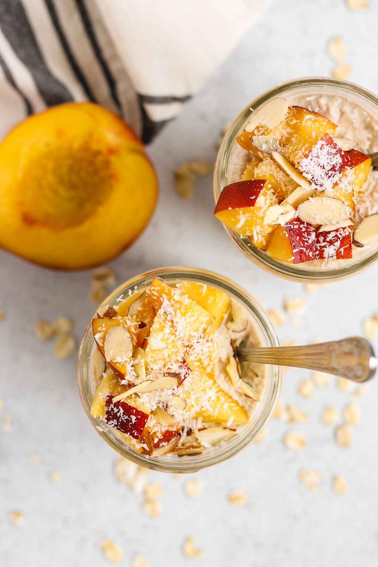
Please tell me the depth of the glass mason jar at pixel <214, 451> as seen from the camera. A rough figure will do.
roughly 309mm

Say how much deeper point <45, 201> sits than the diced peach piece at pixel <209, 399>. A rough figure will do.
roughly 67mm

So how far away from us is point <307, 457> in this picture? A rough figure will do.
roughly 390mm

